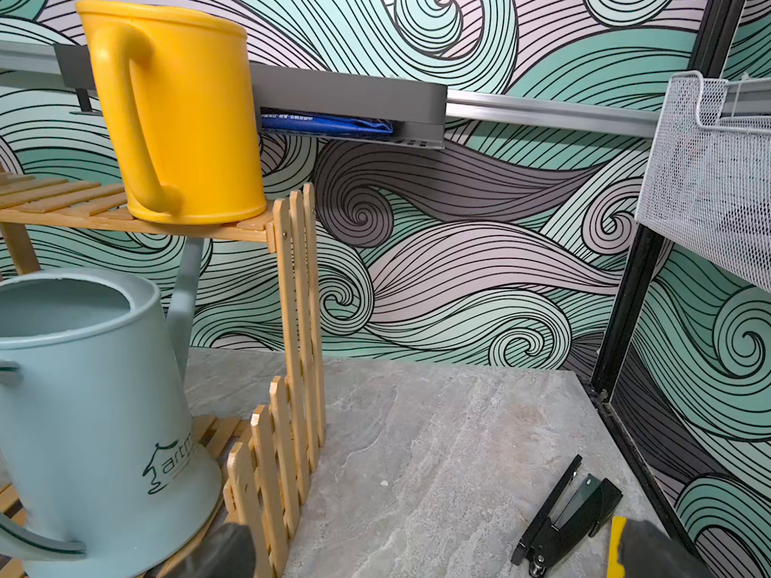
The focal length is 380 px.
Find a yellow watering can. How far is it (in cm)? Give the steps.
Pixel: (170, 55)
Edge pixels: (105, 117), (252, 100)
Span in the image = sqrt((252 - 105)**2 + (117 - 100)**2) = 148 px
Physical span ~ 9.4 cm
Distance from the camera = focal length * physical span / span in the image = 380 * 9.4 / 148 = 24.1 cm
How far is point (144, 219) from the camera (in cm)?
27.0
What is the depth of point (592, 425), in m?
0.554
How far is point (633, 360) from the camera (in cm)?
62.1
